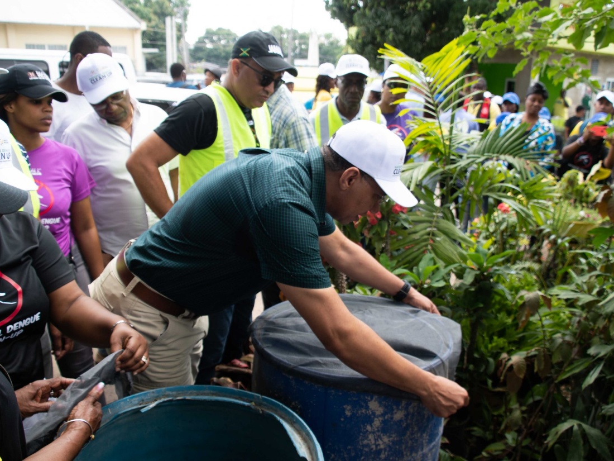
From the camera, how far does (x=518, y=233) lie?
395 centimetres

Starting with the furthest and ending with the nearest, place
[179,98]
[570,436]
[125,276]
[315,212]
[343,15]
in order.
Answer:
1. [343,15]
2. [179,98]
3. [570,436]
4. [125,276]
5. [315,212]

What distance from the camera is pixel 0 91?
2.59 metres

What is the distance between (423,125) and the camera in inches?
121

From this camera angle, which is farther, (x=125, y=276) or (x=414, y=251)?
(x=414, y=251)

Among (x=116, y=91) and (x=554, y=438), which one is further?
(x=116, y=91)

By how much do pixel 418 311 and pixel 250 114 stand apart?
1336 millimetres

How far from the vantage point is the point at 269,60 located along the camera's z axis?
8.48 feet

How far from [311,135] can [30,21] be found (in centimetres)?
2239

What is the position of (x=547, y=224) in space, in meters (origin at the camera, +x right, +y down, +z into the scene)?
(1.62, -0.04, 3.55)

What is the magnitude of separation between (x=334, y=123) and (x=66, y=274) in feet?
8.12

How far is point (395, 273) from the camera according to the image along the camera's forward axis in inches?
106

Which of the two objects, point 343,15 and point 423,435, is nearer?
point 423,435

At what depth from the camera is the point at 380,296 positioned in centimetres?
257

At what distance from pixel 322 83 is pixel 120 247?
4256 millimetres

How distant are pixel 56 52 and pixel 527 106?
660 cm

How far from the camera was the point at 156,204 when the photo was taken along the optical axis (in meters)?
2.60

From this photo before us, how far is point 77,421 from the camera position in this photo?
137 cm

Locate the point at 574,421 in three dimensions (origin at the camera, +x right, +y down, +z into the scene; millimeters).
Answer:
(1149, 821, 2268)

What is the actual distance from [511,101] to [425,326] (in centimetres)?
743

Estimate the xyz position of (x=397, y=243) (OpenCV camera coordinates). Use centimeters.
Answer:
(52, 7, 304)

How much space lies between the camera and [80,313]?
177 cm

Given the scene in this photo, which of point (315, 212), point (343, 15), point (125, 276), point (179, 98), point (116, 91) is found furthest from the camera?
point (343, 15)
